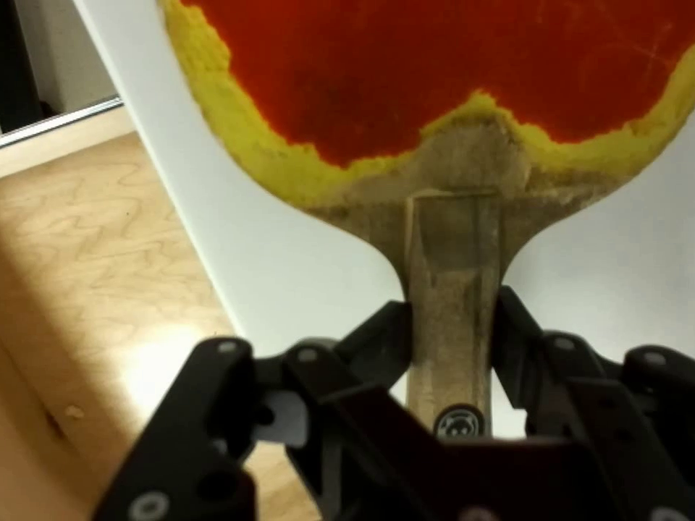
At what distance from the camera does the paddle at <456, 130> appear, in m?
0.139
Let me know the depth of the handle at <452, 305>. I need it in m.
0.151
Please report the distance between the lens and point <140, 422>. I need it in m.
0.422
